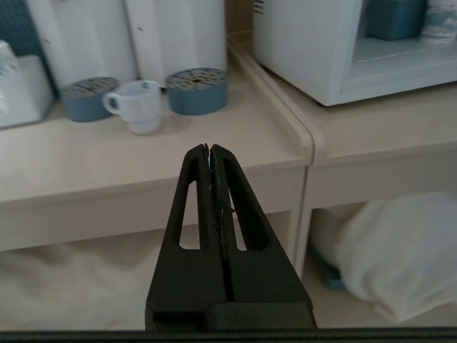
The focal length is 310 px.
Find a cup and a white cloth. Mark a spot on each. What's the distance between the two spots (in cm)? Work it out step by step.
Cup: at (132, 103), depth ≈ 49.7 cm
White cloth: at (411, 246), depth ≈ 69.2 cm
Offset across the image ≈ 65.8 cm
Depth offset = 69.2 - 49.7 = 19.5 cm
Total distance = √(offset across the image² + depth offset²) = √(65.8² + 19.5²) = 68.6 cm
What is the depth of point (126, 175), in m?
0.442
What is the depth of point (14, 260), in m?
0.743
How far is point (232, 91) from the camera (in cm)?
63.9
